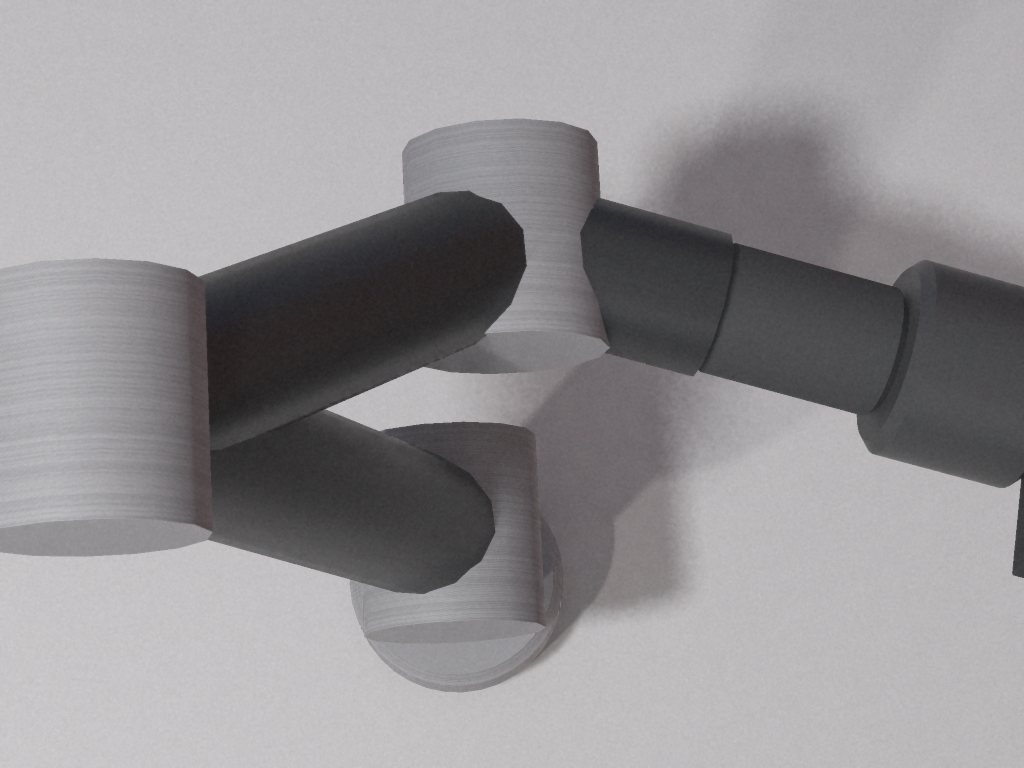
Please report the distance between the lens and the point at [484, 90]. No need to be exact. about 48in
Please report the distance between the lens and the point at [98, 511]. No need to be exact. about 30in
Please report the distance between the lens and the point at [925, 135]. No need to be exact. about 48in
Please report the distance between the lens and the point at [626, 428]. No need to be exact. about 47in
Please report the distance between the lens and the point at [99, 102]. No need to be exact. about 48in
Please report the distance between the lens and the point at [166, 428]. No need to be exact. about 30in
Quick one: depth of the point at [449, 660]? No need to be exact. about 45in
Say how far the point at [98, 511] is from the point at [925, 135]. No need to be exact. about 22in
